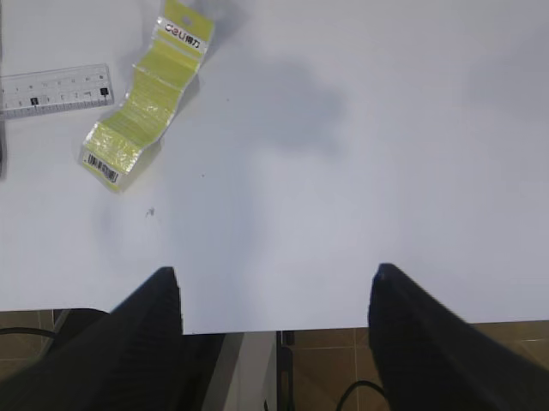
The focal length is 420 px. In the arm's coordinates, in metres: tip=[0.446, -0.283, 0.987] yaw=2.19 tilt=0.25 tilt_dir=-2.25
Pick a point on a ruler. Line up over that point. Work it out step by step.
Ruler: pixel (39, 93)
Where the gripper would land: (285, 174)
Offset right in the image ≈ -0.183 m
Offset up in the image ≈ 0.059 m
Image right, in the arm's axes = (cos(yaw), sin(yaw)) = (cos(2.19), sin(2.19)) = (-0.580, 0.814)
Image up, in the arm's axes = (-sin(yaw), cos(yaw)) = (-0.814, -0.580)
Move = offset right × image right + offset up × image up = -0.183 × (-0.580, 0.814) + 0.059 × (-0.814, -0.580) = (0.058, -0.183) m
Goal = tip + move = (0.446, -0.283) + (0.058, -0.183) = (0.504, -0.466) m
Length of the move = √(0.058² + (-0.183)²) = 0.192 m
Already lined up (within 0.02 m)? 0.192 ≥ 0.02, so no
